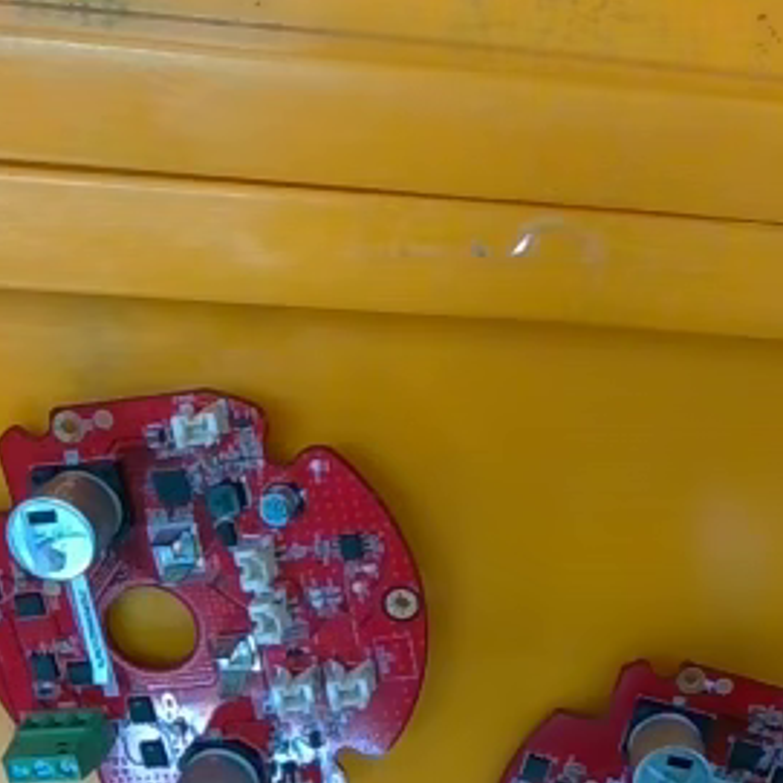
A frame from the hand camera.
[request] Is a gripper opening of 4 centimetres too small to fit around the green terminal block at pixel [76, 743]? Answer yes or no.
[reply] no
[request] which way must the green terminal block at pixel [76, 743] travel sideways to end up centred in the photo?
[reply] right
